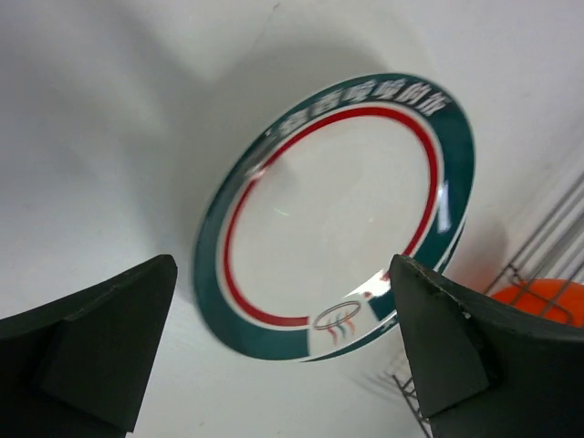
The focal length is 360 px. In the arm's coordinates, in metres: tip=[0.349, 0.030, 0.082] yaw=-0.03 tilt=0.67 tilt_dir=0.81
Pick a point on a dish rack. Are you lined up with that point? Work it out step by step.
Dish rack: at (552, 253)
Going straight down, the gripper lands at: (233, 216)
Offset right in the image: about 0.397 m
Offset up in the image: about -0.130 m
Image right, in the arm's axes = (cos(yaw), sin(yaw)) = (cos(-0.03), sin(-0.03)) = (1.000, -0.030)
Image up, in the arm's axes = (-sin(yaw), cos(yaw)) = (0.030, 1.000)
Move = offset right * image right + offset up * image up = 0.397 * (1.000, -0.030) + (-0.130) * (0.030, 1.000) = (0.393, -0.142) m
Goal = tip + move = (0.349, 0.030) + (0.393, -0.142) = (0.742, -0.112) m
Distance to move = sqrt(0.393^2 + (-0.142)^2) = 0.418 m
Lined up (within 0.02 m)? 0.418 >= 0.02, so no
